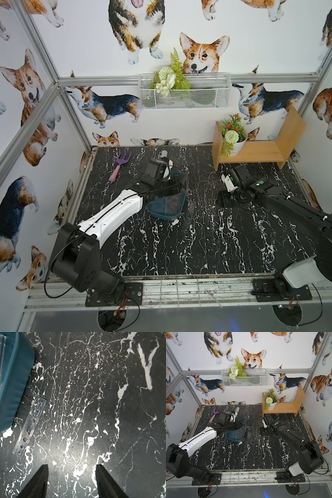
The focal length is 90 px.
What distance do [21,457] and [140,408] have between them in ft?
0.96

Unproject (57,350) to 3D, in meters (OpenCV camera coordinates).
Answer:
(-0.058, -0.135, 0.207)

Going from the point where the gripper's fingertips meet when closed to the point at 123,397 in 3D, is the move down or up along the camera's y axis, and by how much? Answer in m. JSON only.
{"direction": "up", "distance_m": 0.083}

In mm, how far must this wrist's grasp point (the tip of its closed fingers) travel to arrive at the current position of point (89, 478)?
136

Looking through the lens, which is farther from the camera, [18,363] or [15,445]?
[15,445]

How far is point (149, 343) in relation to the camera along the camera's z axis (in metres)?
0.18

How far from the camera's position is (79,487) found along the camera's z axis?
0.21 m

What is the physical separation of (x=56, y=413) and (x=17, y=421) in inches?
4.47

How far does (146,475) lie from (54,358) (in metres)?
0.29

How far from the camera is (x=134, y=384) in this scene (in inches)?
7.42

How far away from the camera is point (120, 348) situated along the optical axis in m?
0.19

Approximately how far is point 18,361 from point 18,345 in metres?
0.03

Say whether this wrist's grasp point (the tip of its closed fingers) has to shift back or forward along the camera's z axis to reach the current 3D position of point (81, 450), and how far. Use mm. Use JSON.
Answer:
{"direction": "forward", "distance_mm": 111}

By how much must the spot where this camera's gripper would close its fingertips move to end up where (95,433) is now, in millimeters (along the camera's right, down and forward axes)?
(32, -15, 106)

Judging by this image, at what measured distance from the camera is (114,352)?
7.56 inches

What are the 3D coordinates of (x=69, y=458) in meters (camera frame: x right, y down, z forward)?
(-0.031, 0.093, 0.209)

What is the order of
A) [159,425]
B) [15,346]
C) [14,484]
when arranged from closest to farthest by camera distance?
1. [15,346]
2. [159,425]
3. [14,484]

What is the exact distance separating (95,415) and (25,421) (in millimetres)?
175

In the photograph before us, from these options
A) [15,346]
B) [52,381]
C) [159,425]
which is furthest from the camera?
[52,381]

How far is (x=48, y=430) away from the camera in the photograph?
0.704 feet

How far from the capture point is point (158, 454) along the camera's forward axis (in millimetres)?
186

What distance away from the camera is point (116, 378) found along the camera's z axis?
0.19m

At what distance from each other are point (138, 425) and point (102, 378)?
11.0 cm

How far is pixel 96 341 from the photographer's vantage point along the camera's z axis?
0.20m

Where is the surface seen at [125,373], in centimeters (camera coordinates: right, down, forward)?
(7.9, -7.4, 19.0)

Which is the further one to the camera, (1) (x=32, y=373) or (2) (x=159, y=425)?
(1) (x=32, y=373)

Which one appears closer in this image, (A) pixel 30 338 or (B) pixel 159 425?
(B) pixel 159 425
